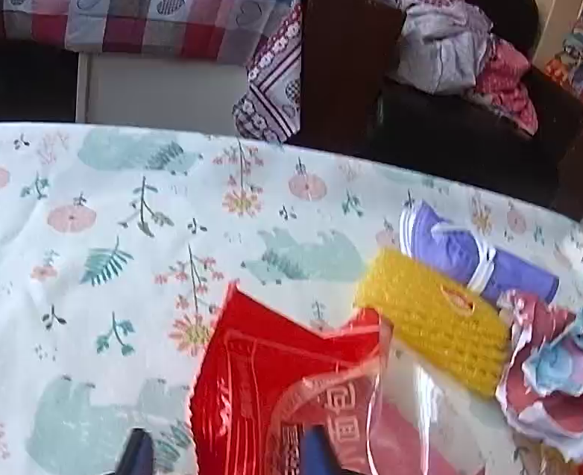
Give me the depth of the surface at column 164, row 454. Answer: 13.1 cm
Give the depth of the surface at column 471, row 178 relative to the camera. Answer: 101.4 cm
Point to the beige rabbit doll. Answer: not in frame
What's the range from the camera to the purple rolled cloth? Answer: 24.0 cm
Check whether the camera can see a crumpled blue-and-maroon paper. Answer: yes
